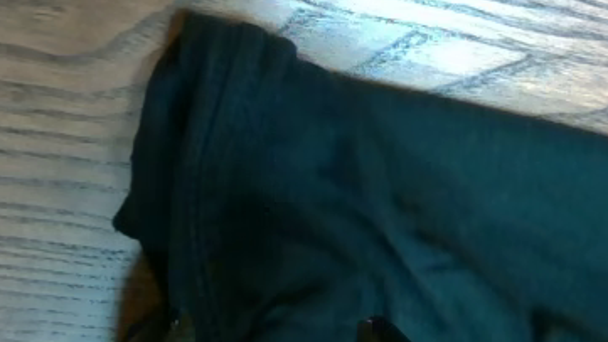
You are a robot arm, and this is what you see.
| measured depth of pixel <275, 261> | 17.1 centimeters |
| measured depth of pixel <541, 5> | 14.7 centimeters |
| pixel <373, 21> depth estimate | 14.4 centimeters |
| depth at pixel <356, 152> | 15.7 centimeters |
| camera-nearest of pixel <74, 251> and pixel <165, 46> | Pixel <165, 46> |
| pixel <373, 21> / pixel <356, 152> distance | 3.7 centimeters |
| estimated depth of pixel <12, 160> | 15.0 centimeters |
